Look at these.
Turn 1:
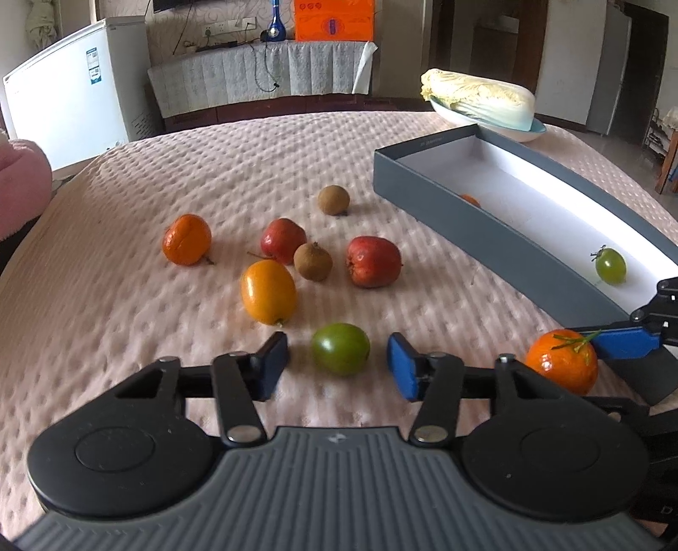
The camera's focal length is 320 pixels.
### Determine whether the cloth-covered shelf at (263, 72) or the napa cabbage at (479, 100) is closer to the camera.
napa cabbage

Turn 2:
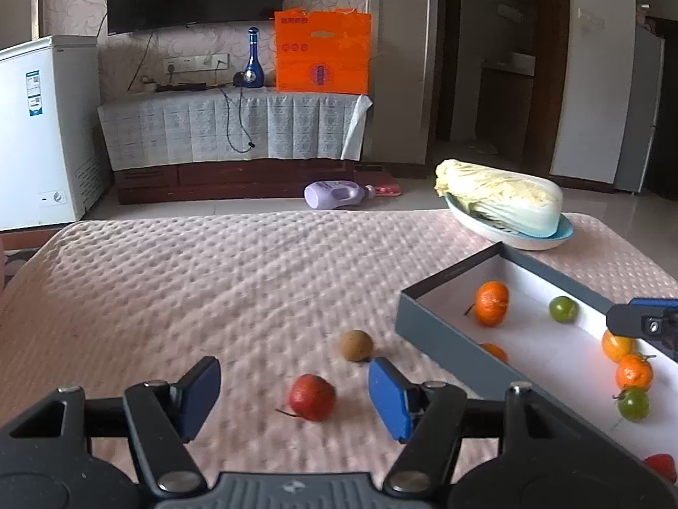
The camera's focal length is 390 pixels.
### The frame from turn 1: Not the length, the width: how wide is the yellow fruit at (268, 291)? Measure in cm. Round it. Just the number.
3

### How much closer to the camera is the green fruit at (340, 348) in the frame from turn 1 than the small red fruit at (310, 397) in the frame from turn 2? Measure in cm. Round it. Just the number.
9

